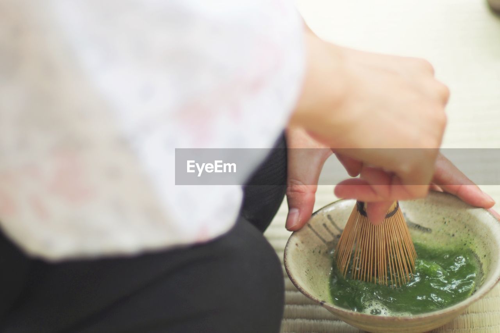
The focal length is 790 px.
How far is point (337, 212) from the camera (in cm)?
57.0
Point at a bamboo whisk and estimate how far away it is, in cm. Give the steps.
Pixel: (376, 247)
Edges: (344, 228), (412, 269)
Apparent size = sqrt((412 - 344)**2 + (269 - 228)**2) = 79 px
Real size ~ 5.4 cm
Depth = focal length * real size / apparent size = 790 * 5.4 / 79 = 54.0 cm
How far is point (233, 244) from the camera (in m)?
0.420
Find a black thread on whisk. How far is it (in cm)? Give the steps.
Pixel: (364, 212)
Edges: (356, 206), (397, 210)
Apparent size = sqrt((397 - 356)**2 + (210 - 206)**2) = 41 px
Real size ~ 2.7 cm
Depth = focal length * real size / apparent size = 790 * 2.7 / 41 = 52.0 cm
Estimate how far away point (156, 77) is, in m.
0.345
